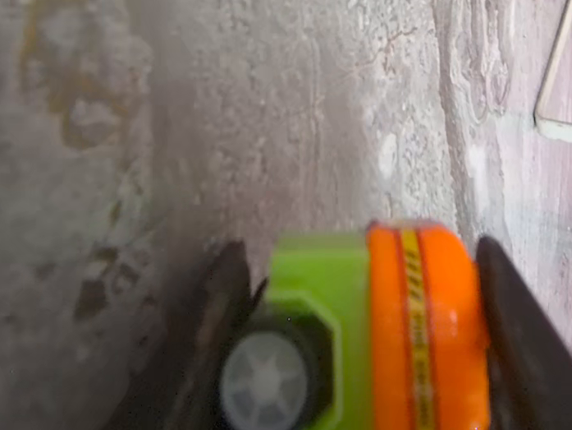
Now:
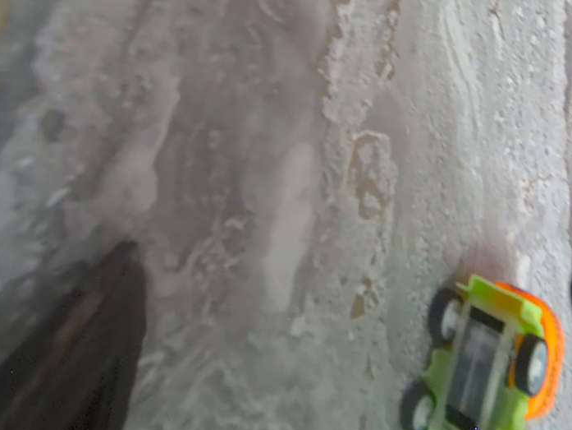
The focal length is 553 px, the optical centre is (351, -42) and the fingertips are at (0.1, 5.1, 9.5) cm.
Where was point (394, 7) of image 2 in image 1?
out of view
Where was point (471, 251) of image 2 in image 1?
[309, 148]
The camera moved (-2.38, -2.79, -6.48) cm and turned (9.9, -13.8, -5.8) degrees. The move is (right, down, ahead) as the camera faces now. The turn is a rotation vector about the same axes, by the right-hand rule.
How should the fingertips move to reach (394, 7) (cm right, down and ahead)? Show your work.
Match in image 1: out of view, so can't triangulate
Depth ≈ 14.7 cm
Right of the camera = (x − centre x) × depth ÷ focal length = (394 − 351) × 14.7 ÷ 553 = 1.1 cm
Down from the camera = (y − centre y) × depth ÷ focal length = (7 − (-42)) × 14.7 ÷ 553 = 1.3 cm
Offset = (right, down, depth) − fingertips = (1.1, 1.3, 14.7) − (0.1, 5.1, 9.5) = (1.0, -3.8, 5.2) cm
If I closed now, would that point be between the fingertips? no
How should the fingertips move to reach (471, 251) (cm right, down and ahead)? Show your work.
Match in image 1: (309, 148)
Lens distortion: small
Corrected for the turn = (309, 148) rotated by (-9.9, 13.8, 5.8) degrees = (419, 266)
Parallax in x = 419 − 471 = -52 px
Pixels from centre = 419 − 351 = 68 px
Depth = (focal length × move right − pixels from centre × move ahead) ÷ parallax = (553 × (-2.38) − 68 × (-6.48)) ÷ (-52) = (-1316.14 − (-440.64)) ÷ (-52) = -875.5 ÷ (-52) = 16.8 cm
Right of the camera ≈ 3.7 cm
Down from the camera ≈ 8.3 cm
Offset = (right, down, depth) − fingertips = (3.7, 8.3, 16.8) − (0.1, 5.1, 9.5) = (3.6, 3.2, 7.3) cm
If I closed now, would that point be between the fingertips? no
